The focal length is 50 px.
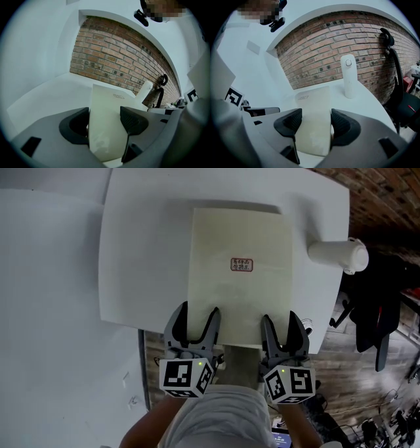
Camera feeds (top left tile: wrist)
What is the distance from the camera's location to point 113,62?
20.59 inches

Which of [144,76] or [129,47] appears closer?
[129,47]

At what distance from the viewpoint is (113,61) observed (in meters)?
0.52

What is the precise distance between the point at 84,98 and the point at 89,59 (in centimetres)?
42.0

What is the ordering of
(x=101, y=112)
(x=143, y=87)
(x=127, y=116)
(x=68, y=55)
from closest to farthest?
(x=127, y=116), (x=101, y=112), (x=143, y=87), (x=68, y=55)

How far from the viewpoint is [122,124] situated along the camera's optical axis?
74 millimetres

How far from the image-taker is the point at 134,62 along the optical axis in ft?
1.72

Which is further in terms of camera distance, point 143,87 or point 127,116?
point 143,87

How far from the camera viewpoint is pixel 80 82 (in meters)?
0.42

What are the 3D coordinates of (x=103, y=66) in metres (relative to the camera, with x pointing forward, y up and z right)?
(0.535, 0.188, -0.015)

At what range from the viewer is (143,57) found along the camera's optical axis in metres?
0.50

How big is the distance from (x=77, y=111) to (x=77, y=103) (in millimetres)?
214

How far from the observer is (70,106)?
0.663ft

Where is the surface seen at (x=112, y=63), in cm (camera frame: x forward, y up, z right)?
(52.6, 22.0, 8.0)

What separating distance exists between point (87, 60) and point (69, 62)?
218 mm

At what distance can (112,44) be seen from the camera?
0.45 m

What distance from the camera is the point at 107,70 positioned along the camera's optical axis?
554mm

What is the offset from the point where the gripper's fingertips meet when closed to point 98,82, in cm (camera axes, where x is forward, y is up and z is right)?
(43.9, 6.2, -7.7)

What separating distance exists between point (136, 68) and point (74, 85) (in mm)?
697

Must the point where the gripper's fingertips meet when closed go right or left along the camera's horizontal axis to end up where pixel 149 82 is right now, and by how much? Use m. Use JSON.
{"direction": "right", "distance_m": 0.301}

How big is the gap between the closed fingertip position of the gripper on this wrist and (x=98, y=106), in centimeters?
2.5

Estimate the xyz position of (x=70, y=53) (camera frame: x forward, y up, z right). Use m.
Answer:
(0.435, 0.330, -0.389)

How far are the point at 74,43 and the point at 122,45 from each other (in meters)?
0.54

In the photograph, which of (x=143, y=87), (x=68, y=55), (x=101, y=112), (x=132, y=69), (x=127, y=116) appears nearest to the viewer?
(x=127, y=116)

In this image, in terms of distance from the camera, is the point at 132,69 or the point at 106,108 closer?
the point at 106,108

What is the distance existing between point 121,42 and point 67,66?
667 mm

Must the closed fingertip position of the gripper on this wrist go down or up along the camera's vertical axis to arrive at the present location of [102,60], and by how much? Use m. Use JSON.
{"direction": "up", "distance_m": 0.307}
